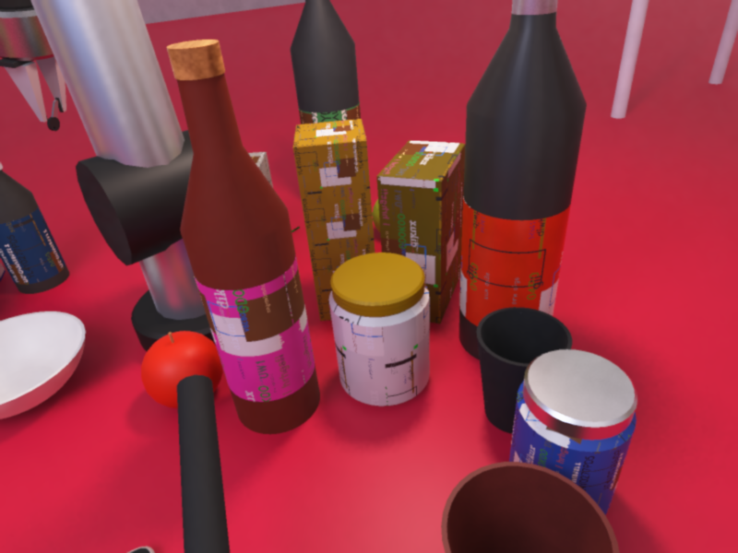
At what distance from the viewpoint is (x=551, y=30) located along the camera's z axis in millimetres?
348

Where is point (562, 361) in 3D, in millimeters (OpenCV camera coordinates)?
(126, 55, 329)

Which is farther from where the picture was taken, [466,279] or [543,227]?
[466,279]

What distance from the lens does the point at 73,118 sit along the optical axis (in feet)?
4.568

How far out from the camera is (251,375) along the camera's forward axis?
394 mm

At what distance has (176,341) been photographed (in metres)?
0.444

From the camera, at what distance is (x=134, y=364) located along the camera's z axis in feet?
1.705

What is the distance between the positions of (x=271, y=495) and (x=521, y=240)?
276mm

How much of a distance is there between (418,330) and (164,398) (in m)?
0.224

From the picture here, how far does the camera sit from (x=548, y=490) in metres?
0.300

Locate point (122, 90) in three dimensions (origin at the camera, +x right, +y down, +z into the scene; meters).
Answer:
(-0.200, -0.151, 0.411)

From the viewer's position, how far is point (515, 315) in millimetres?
417

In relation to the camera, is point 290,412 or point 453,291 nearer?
point 290,412

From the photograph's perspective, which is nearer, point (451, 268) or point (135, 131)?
point (135, 131)

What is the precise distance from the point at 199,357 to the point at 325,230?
0.165 meters

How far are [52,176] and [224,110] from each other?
35.13 inches

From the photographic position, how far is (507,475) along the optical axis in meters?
0.304
